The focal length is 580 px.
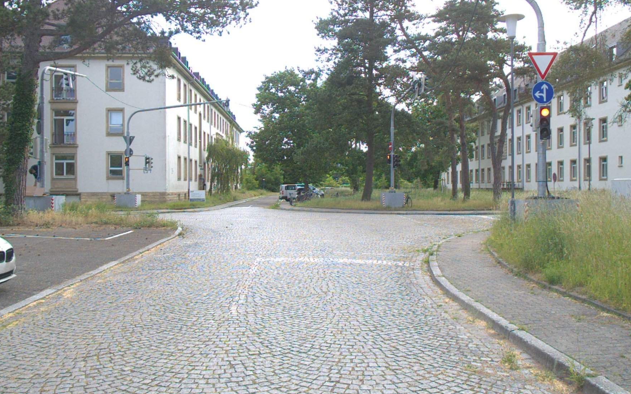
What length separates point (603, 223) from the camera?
8.29 metres

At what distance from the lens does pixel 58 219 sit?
20458 millimetres

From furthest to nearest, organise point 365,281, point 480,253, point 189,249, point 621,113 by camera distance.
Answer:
point 621,113 → point 189,249 → point 480,253 → point 365,281

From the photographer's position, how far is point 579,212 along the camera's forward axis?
9118mm

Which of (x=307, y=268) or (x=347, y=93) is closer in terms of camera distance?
(x=307, y=268)

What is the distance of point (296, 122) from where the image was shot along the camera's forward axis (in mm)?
54414

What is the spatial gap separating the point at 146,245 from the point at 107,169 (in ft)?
114

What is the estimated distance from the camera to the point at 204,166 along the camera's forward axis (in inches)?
2669

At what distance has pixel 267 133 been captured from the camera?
58.2 m

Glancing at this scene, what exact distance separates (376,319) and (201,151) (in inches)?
2407

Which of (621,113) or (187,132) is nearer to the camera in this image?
(621,113)

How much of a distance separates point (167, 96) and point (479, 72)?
86.6 ft

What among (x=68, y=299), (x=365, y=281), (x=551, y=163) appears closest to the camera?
(x=68, y=299)

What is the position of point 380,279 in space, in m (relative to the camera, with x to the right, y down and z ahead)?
(1.11, 1.36, 9.99)

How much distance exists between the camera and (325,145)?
133ft

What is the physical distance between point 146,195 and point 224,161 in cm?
1947

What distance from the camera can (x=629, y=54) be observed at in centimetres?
1646

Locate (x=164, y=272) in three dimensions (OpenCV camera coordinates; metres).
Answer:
(-2.82, 1.35, 10.79)

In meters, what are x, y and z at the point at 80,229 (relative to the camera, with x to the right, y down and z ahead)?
(-8.07, 1.06, 19.91)

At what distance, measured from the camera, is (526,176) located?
73.2 m

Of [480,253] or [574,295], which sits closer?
[574,295]

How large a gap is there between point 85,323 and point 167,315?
0.92 metres

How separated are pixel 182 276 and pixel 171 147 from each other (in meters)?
41.2
